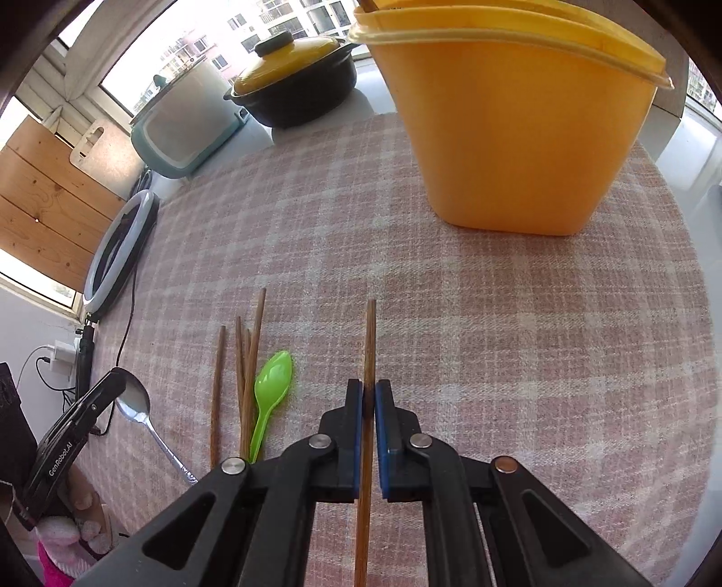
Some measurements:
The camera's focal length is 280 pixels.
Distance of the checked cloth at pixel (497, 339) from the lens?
about 14.7 cm
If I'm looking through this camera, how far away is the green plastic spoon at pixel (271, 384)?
about 17.2 cm
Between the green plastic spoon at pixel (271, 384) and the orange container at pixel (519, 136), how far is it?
about 19.5 cm
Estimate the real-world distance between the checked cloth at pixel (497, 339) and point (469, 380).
about 2.9 cm
